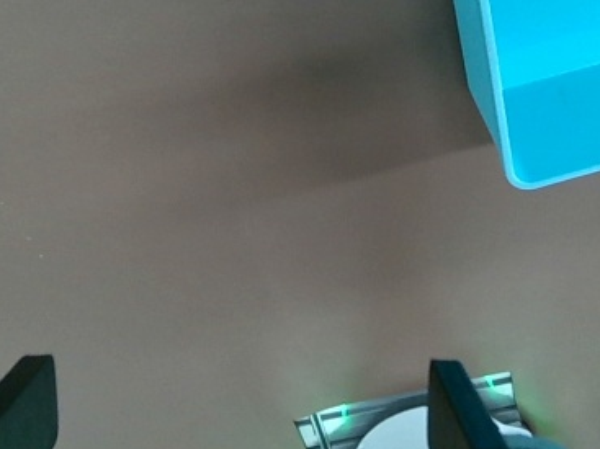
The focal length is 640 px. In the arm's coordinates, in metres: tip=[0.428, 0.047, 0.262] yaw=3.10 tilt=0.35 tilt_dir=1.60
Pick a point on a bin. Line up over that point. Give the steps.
Bin: at (483, 13)
Where the gripper would land: (257, 54)
Error right in the picture ~ 0.108 m
Error up in the picture ~ 0.051 m
Picture right, in the arm's axes = (cos(yaw), sin(yaw)) = (cos(3.10), sin(3.10)) = (-0.999, 0.042)
Picture up, in the arm's axes = (-sin(yaw), cos(yaw)) = (-0.042, -0.999)
Move = error right * picture right + error up * picture up = 0.108 * (-0.999, 0.042) + 0.051 * (-0.042, -0.999) = (-0.110, -0.046) m
Target = tip + move = (0.428, 0.047) + (-0.110, -0.046) = (0.318, 0.001) m
Distance to move = sqrt((-0.110)**2 + (-0.046)**2) = 0.119 m
Lined up to begin with (within 0.02 m)? 0.119 >= 0.02, so no
